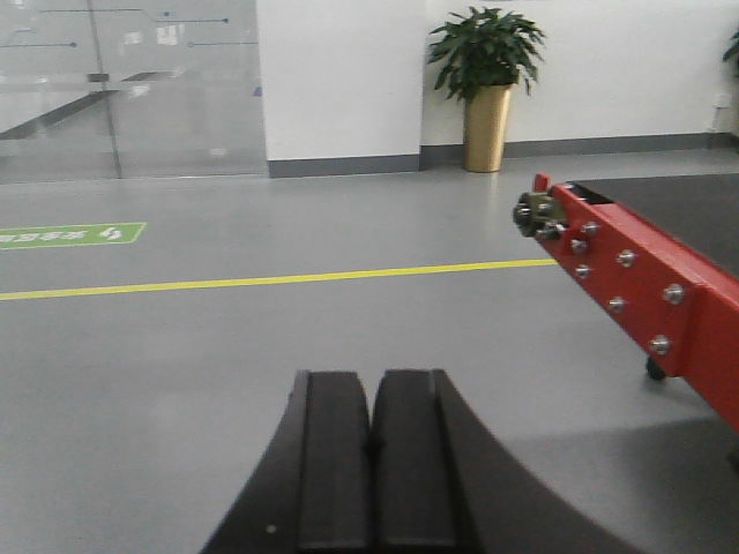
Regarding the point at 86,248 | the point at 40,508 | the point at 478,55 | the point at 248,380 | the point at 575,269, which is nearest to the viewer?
the point at 575,269

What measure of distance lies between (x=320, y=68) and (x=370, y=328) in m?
1.885

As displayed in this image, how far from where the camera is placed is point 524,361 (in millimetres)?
1690

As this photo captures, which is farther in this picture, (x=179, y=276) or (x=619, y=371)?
(x=179, y=276)

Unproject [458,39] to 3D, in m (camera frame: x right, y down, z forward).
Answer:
(0.483, -1.197, 3.123)

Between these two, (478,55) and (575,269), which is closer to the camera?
(575,269)

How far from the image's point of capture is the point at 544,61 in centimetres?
346.8

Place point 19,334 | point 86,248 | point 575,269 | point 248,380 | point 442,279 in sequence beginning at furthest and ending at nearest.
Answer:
point 86,248, point 442,279, point 19,334, point 248,380, point 575,269

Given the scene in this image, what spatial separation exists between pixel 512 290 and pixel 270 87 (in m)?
1.889

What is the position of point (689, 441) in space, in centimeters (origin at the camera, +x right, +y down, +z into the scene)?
(77.3, 44.2, 139.5)

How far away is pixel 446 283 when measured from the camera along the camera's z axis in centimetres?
214.6

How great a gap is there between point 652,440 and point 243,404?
1.033 meters

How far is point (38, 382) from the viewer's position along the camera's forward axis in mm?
1615

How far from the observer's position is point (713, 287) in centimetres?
55.3

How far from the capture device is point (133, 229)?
2652 mm

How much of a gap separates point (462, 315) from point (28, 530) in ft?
4.312

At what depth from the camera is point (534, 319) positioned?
6.271 ft

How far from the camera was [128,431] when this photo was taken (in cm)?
143.5

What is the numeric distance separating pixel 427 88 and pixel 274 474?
349.2 centimetres

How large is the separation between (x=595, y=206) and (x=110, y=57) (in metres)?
3.022

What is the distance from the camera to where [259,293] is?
2.080 metres

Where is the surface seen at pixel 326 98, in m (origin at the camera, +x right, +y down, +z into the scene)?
(-0.251, -0.919, 3.268)
